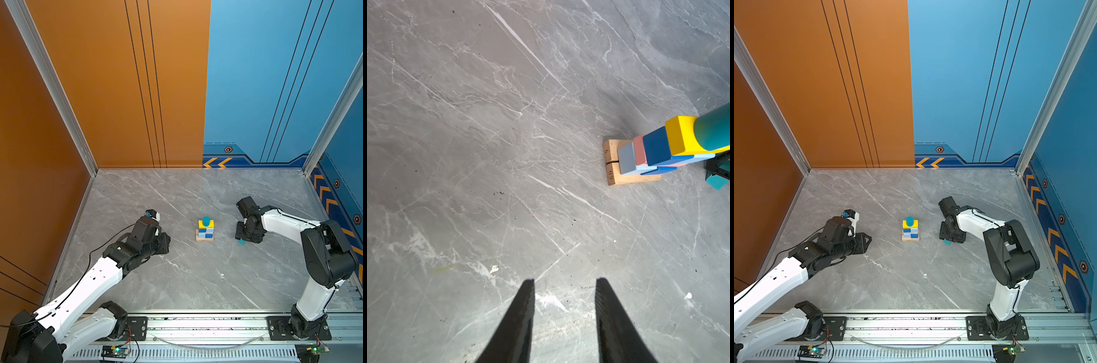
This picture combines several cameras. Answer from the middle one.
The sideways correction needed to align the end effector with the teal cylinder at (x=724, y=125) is 4.8 inches right.
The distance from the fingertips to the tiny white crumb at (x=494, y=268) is 5.2 inches.
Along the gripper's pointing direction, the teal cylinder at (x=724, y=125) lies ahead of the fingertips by 3.7 inches.
